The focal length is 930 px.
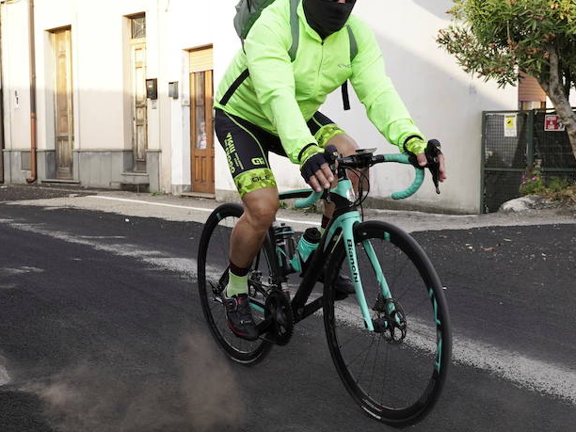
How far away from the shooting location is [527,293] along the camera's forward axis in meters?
7.35

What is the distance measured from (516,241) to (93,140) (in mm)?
14217

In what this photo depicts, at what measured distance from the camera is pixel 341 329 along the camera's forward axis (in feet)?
13.4

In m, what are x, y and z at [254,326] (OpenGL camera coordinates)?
(-0.17, -0.56, -4.71)

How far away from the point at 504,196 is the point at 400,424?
12.2 m

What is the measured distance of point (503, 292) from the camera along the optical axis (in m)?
7.38

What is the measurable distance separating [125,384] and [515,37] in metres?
10.2

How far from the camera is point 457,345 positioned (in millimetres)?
5489

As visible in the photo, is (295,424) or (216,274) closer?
(295,424)

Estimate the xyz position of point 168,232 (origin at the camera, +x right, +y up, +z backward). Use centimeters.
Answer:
(-144, -19, -1101)

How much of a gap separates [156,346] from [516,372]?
1957 millimetres

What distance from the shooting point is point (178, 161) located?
19001 millimetres

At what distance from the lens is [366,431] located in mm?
3867

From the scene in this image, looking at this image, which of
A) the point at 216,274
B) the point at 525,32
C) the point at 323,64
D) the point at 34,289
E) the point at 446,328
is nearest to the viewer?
the point at 446,328

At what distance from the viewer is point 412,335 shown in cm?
369

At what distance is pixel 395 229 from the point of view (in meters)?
3.85

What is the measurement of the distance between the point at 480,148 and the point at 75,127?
10605 millimetres

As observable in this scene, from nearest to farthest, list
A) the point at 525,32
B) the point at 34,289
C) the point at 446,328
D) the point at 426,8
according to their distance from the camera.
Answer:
the point at 446,328
the point at 34,289
the point at 525,32
the point at 426,8

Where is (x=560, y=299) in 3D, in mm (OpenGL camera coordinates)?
(2023, -630, -7137)

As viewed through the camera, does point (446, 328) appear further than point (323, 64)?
No

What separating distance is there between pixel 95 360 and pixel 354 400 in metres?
1.51

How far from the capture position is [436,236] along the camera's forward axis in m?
10.4

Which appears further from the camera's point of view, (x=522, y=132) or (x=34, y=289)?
(x=522, y=132)
